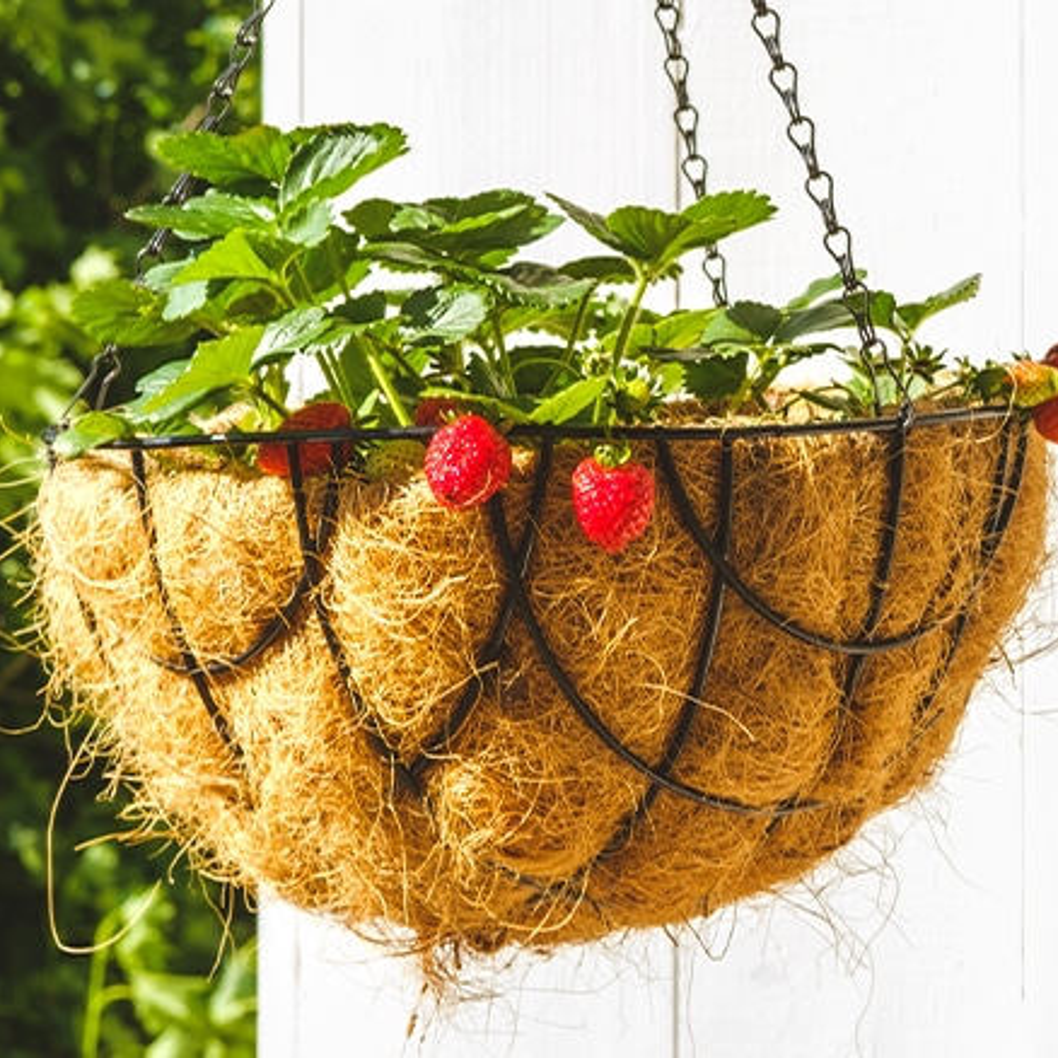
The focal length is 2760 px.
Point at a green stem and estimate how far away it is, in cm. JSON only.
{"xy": [629, 322], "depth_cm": 97.1}
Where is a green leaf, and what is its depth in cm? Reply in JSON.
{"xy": [672, 228], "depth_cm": 93.3}
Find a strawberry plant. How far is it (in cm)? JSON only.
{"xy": [460, 307], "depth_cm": 93.6}
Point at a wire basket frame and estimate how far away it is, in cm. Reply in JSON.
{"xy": [559, 663], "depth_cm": 91.9}
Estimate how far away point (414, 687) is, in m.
0.919
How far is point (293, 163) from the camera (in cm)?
93.9
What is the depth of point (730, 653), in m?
0.939
